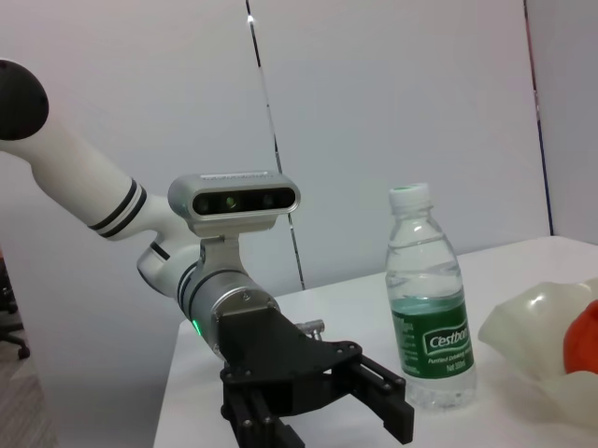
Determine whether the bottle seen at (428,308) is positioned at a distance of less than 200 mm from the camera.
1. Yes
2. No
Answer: 2
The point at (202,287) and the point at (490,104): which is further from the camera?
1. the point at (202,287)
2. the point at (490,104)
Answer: 2
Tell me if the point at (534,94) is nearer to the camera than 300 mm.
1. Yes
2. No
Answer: 2
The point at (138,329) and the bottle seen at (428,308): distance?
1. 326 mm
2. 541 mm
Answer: 2
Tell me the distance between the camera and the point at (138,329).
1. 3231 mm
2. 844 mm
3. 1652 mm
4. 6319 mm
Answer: 2
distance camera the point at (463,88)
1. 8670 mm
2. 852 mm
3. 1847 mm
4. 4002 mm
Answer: 2
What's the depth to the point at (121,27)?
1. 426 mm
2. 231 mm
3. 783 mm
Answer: 3
